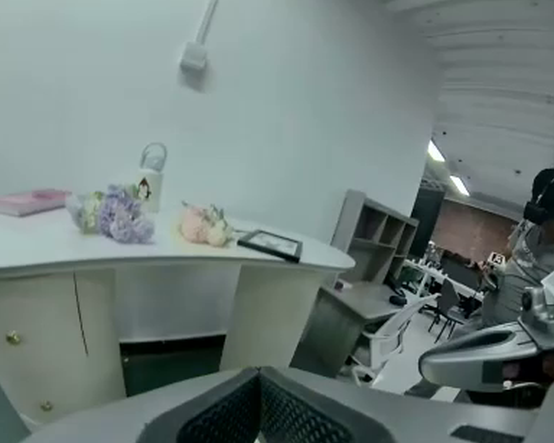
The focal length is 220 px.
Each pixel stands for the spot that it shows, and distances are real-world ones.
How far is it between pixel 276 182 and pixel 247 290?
1.835 feet

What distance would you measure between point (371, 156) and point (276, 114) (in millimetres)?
716

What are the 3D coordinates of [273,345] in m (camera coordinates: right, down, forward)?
(-0.008, 0.429, 0.673)

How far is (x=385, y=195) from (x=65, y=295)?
68.51 inches

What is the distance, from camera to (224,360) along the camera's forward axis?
754 millimetres

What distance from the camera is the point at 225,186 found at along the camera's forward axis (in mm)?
917

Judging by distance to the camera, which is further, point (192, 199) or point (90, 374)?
point (192, 199)

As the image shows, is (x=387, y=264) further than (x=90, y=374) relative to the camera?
Yes

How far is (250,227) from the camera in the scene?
75.7 cm

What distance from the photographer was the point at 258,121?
0.929 meters

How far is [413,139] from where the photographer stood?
1563 mm

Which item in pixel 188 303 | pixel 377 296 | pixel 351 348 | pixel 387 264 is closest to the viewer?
pixel 188 303

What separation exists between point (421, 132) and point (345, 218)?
1.111m

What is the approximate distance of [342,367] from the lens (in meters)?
1.148

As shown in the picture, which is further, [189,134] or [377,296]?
[377,296]

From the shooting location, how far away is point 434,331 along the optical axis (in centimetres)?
248.0

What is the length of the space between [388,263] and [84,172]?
1907mm

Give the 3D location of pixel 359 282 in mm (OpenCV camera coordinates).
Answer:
(653, 456, 1599)

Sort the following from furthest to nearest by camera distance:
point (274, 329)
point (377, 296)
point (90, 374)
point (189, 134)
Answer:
point (377, 296) → point (189, 134) → point (274, 329) → point (90, 374)

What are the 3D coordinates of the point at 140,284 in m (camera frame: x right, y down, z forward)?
(-0.596, 0.262, 0.812)

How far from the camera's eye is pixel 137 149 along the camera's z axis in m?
0.705

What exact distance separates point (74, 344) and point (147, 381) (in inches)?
25.83

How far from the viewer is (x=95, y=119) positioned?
60.1 cm
